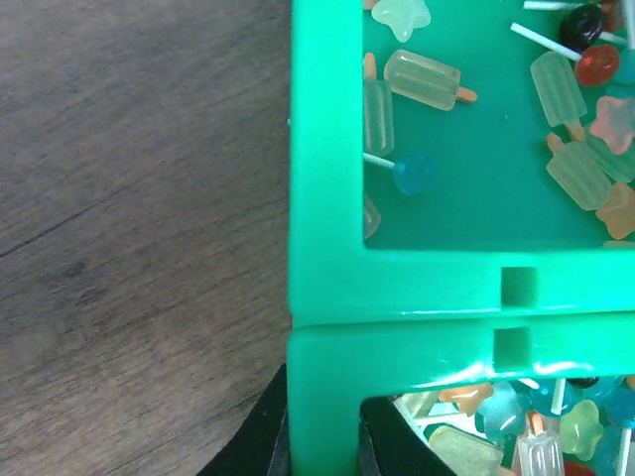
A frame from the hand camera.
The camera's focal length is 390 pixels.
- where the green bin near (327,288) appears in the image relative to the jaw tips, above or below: above
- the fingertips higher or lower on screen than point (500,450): higher
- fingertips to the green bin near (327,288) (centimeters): 5.0
